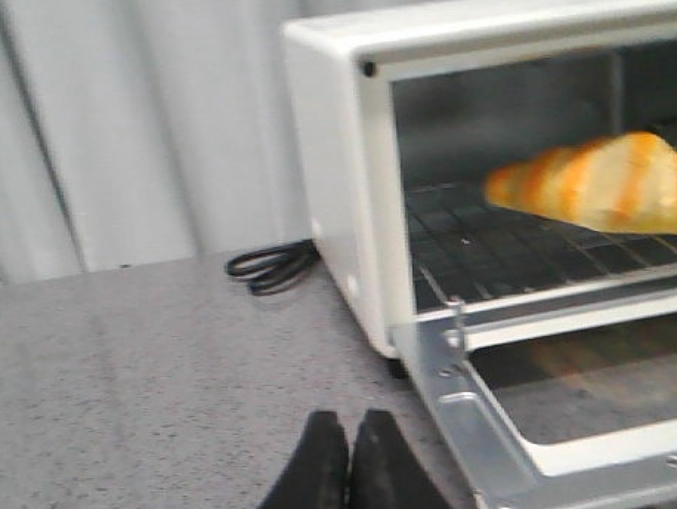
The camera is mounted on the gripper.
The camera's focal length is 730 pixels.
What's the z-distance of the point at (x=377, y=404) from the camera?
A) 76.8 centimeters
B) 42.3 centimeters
B) 42.3 centimeters
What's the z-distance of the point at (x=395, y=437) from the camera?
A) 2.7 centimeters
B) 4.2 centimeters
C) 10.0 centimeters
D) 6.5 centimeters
C) 10.0 centimeters
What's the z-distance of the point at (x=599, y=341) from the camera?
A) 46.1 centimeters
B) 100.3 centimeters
A) 46.1 centimeters
